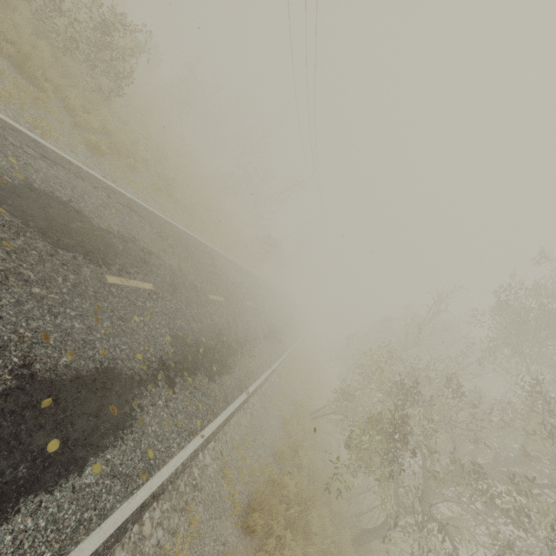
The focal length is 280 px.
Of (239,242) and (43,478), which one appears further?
(239,242)

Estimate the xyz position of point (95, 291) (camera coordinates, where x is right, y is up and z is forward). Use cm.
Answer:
(-330, -24, 502)

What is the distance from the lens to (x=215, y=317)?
9.87 meters

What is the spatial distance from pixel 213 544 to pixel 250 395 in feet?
15.4

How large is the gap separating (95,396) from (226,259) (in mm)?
13225

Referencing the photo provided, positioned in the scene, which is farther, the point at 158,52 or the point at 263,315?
the point at 158,52

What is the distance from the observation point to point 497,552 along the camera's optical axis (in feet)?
22.9

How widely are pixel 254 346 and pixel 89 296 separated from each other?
8.39 m

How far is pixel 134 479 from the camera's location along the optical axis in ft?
12.9

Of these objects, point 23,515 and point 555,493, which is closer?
point 23,515

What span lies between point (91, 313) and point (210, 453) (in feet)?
12.7

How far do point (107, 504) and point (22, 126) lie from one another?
742 cm

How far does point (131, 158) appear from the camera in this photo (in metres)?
10.6

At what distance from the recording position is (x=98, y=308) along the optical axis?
4855mm

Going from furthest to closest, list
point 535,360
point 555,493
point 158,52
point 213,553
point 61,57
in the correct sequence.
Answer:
point 158,52 → point 535,360 → point 61,57 → point 555,493 → point 213,553

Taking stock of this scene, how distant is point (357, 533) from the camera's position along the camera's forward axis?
1129 cm

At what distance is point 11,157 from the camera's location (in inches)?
194

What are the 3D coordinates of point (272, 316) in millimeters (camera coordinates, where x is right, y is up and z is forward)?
(-416, -2846, 20469)

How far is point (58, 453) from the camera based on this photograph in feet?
10.5

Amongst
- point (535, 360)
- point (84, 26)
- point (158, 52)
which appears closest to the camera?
point (84, 26)

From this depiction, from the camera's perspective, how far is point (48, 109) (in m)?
7.34
